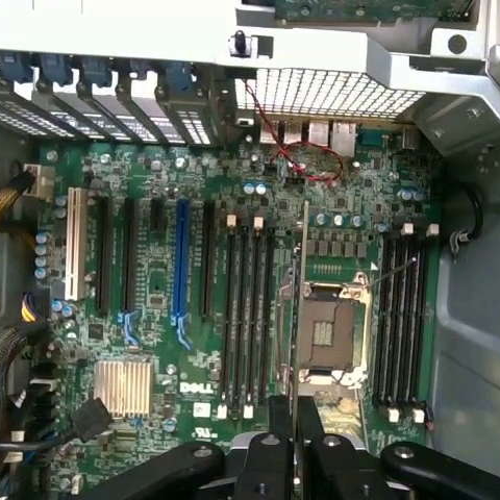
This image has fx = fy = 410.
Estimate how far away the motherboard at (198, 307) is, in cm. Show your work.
Physical span ≈ 30.4 cm
Edges: (52, 318), (434, 290)
Span in pixels = sqrt((434 - 52)^2 + (318 - 290)^2) = 383 px
Depth = focal length * physical span / span in pixels = 410 * 30.4 / 383 = 32.5 cm
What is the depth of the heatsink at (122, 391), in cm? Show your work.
Physical span ≈ 4.5 cm
Edges: (122, 361), (122, 417)
Span in pixels = 417 - 361 = 56 px
Depth = focal length * physical span / span in pixels = 410 * 4.5 / 56 = 32.9 cm
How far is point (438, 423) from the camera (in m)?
0.32
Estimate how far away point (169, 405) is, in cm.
33.2
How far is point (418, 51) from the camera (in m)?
0.34
